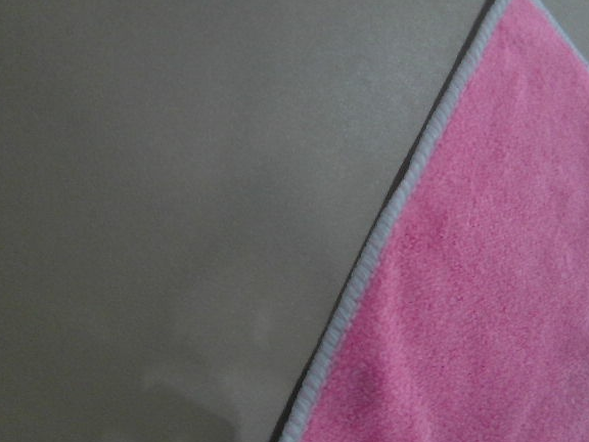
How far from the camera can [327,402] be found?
18.0cm

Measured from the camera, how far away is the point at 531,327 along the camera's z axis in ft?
0.748

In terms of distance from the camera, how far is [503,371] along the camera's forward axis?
0.221m

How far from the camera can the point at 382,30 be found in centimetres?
18.4

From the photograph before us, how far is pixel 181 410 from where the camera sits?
0.513 feet

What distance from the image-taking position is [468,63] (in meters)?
0.203

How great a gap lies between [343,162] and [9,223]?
111 mm

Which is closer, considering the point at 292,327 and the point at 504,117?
the point at 292,327

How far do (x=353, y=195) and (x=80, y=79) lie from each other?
101mm

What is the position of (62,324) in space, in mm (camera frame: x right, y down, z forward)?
(-68, 30, 139)

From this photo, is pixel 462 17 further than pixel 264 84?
Yes

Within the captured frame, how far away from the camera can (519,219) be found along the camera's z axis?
0.726 ft

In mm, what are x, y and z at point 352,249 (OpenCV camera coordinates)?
(22, 11, 184)

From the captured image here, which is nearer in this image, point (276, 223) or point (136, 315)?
point (136, 315)

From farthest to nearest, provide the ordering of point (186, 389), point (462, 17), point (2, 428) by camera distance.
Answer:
point (462, 17) → point (186, 389) → point (2, 428)

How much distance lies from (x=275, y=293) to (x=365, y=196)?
0.052 metres

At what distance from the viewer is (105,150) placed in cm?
14.2

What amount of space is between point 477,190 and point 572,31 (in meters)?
0.102

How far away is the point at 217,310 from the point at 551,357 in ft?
0.577

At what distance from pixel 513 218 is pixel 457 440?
103 millimetres

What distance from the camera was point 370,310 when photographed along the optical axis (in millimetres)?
186

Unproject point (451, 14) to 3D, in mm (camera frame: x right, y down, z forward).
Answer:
(66, -86, 198)

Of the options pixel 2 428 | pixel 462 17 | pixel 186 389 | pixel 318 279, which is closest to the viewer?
pixel 2 428
